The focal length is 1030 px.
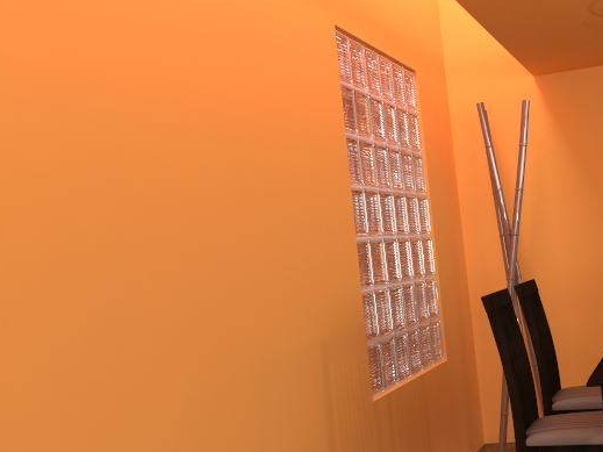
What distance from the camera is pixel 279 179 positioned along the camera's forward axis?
9.18ft

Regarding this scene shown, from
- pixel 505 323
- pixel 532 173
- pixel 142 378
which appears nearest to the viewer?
pixel 142 378

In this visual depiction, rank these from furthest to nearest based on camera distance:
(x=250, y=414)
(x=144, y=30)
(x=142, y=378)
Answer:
(x=250, y=414) > (x=144, y=30) > (x=142, y=378)

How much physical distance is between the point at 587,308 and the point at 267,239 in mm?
2511

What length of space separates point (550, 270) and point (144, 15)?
307 centimetres

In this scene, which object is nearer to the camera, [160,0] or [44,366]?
[44,366]

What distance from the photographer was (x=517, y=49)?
13.5 ft

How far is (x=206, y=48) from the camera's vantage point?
2.45m

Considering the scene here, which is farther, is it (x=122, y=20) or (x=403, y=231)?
(x=403, y=231)

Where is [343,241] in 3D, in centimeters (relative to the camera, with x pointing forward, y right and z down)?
(324, 13, 5)

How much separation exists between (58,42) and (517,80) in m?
3.33

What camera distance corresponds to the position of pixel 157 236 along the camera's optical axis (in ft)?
7.01

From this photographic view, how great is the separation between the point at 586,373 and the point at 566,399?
145 centimetres

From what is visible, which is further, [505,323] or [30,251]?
[505,323]

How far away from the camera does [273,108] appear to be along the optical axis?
9.23 ft

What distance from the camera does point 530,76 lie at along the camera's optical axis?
4.82m

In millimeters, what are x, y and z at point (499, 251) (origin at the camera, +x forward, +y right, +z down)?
(4873, 943, 122)

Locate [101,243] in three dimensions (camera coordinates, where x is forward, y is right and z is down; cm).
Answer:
(194, -37, 3)

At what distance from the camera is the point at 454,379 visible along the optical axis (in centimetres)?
446

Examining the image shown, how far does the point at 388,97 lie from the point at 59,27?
2.24 metres

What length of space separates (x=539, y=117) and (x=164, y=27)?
291 centimetres

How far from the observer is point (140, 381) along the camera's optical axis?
6.61 feet

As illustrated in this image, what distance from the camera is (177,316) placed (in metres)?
2.18
